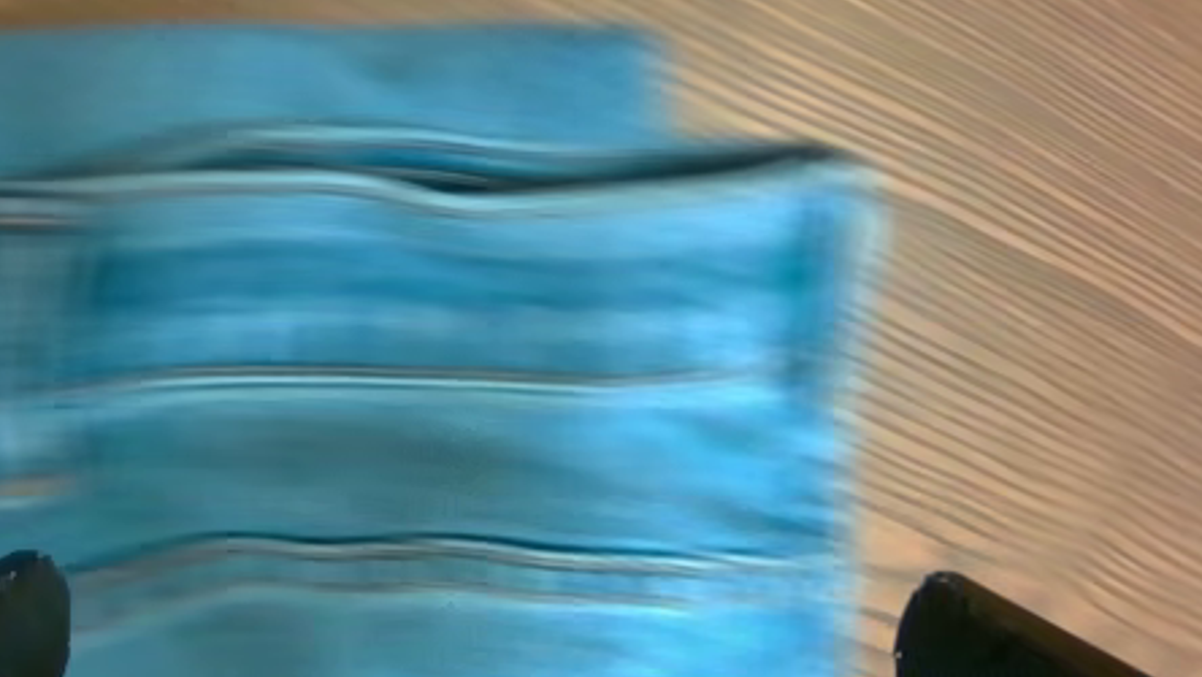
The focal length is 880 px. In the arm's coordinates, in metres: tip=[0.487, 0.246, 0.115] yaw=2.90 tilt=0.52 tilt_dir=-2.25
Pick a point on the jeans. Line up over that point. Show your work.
Jeans: pixel (339, 342)
Where the gripper would land: (366, 437)
Error right in the picture ≈ -0.006 m
Error up in the picture ≈ 0.022 m
Picture right, in the arm's axes = (cos(yaw), sin(yaw)) = (cos(2.90), sin(2.90)) = (-0.971, 0.239)
Picture up, in the arm's axes = (-sin(yaw), cos(yaw)) = (-0.239, -0.971)
Move = error right * picture right + error up * picture up = -0.006 * (-0.971, 0.239) + 0.022 * (-0.239, -0.971) = (0.001, -0.023) m
New position = tip + move = (0.487, 0.246) + (0.001, -0.023) = (0.488, 0.223) m
Length of the move = sqrt(0.001^2 + (-0.023)^2) = 0.023 m
Lined up already (within 0.02 m)? 0.023 >= 0.02, so no
